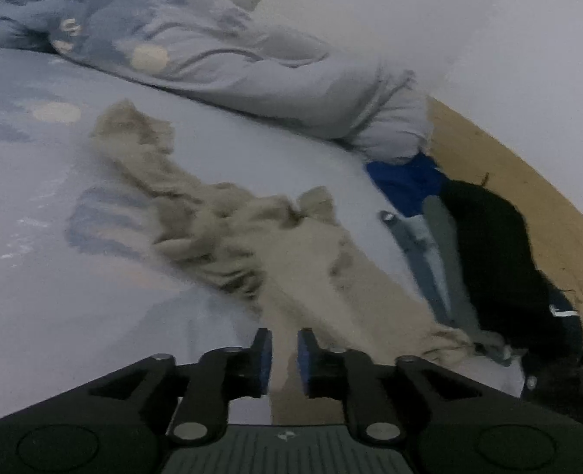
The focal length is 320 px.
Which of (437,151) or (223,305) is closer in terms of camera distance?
(223,305)

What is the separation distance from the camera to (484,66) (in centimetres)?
121.1

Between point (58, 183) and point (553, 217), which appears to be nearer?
point (58, 183)

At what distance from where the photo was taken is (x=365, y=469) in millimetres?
47

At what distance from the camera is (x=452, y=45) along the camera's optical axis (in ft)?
4.25

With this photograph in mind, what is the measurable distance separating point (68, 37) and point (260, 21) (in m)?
0.57

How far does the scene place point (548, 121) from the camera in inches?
36.41

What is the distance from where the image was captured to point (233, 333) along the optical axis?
0.26m

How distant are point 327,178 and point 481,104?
1.06m

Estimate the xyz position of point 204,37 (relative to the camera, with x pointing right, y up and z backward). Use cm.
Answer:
(-21.1, 49.9, -67.7)

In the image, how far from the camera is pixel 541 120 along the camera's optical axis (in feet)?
3.14

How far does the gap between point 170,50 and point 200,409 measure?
2.458 feet

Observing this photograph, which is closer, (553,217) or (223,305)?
(223,305)

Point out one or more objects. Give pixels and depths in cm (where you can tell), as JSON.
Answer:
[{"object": "blue bedsheet", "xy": [8, 223]}, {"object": "beige garment", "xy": [260, 245], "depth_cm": 29.8}]

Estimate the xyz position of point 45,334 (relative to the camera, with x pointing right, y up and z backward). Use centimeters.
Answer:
(-17.1, -6.5, -17.0)

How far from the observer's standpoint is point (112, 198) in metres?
0.30

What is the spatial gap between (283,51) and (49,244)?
92.4cm

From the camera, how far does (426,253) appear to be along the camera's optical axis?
22.22 inches
